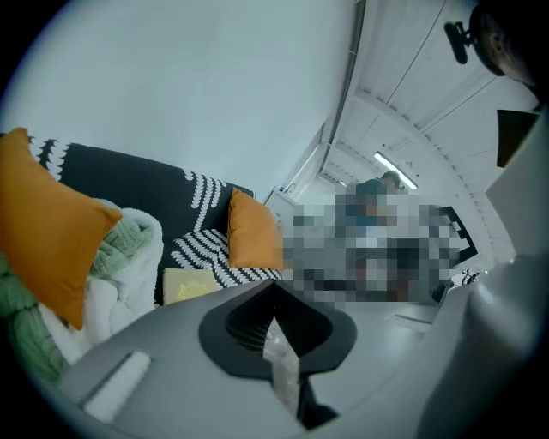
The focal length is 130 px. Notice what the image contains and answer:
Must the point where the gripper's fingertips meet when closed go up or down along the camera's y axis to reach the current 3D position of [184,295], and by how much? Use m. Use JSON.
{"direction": "down", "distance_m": 0.160}

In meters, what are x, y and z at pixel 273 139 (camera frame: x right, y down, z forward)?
(-0.005, -0.610, 0.935)

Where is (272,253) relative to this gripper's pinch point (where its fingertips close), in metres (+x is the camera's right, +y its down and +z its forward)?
(-0.017, 0.153, 0.592)

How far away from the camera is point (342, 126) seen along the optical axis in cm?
223.1

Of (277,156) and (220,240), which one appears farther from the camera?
(277,156)

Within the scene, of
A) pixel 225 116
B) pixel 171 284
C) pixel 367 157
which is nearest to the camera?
pixel 171 284

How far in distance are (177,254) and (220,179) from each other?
47.8 cm

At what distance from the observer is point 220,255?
0.586m

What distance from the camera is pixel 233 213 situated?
713 mm

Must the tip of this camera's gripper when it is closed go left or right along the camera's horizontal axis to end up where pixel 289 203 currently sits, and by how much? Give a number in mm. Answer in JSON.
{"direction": "right", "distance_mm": 197}

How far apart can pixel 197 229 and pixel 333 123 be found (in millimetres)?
3106

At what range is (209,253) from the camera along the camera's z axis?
55.0cm

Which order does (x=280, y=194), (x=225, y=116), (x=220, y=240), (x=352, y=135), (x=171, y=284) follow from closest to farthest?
(x=171, y=284) < (x=225, y=116) < (x=220, y=240) < (x=280, y=194) < (x=352, y=135)

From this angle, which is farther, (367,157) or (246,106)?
(367,157)

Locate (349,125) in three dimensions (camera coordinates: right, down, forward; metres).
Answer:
(1.632, -1.962, 2.220)

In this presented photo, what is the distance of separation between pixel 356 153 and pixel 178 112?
12.923 ft

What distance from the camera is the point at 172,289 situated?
26.8 cm

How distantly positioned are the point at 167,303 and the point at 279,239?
2.147 ft

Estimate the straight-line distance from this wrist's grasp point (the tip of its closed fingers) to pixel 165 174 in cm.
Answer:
52.4

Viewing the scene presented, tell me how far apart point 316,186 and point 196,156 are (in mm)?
5286

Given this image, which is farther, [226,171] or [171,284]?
[226,171]

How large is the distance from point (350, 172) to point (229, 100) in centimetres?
496.4

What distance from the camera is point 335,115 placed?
2.016m

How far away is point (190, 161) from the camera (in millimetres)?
489

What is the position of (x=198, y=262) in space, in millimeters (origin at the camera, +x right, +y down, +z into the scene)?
(-312, 194, 476)

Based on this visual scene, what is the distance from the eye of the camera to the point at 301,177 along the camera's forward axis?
364.5 cm

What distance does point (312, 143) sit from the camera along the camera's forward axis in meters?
2.661
